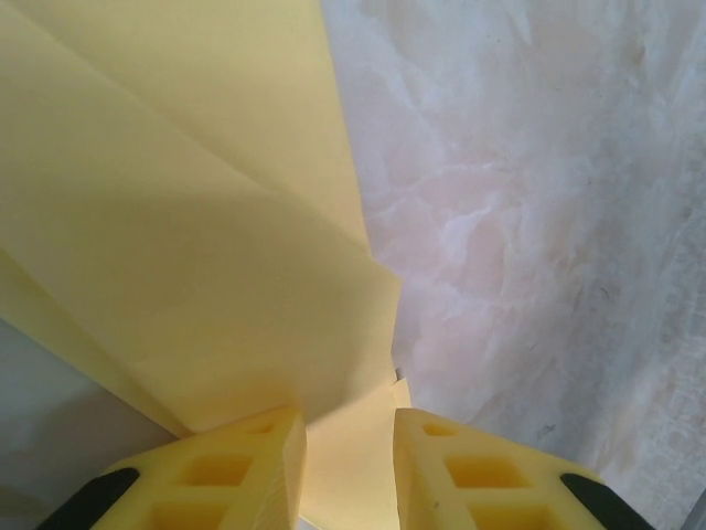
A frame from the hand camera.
Query: Tell me which of the yellow-orange paper @ (199, 221) and the point at (353, 224) is more distant from the lens.
Result: The point at (353, 224) is further away.
Query: which one is more distant the point at (521, 269) or the point at (325, 171)
Result: The point at (521, 269) is further away.
Query: Which is at a greater distance from the camera, the point at (137, 456) or the point at (658, 384)?
Result: the point at (658, 384)
Query: what depth is the point at (230, 85) at
Answer in meters. No need to be exact.
Result: Estimated at 0.07 metres.
Query: What's the 3D distance the yellow-orange paper @ (199, 221) to the point at (230, 85) (meters)? No need to be exact.
Result: They're about 0.02 metres apart.
Query: Length of the straight line joining the point at (658, 384) and the point at (226, 406) (meters)? No need to be exact.
Result: About 0.28 metres apart.
Query: i need the depth for the point at (226, 406)
Answer in meters. No need to be exact.
Result: That's 0.08 metres.
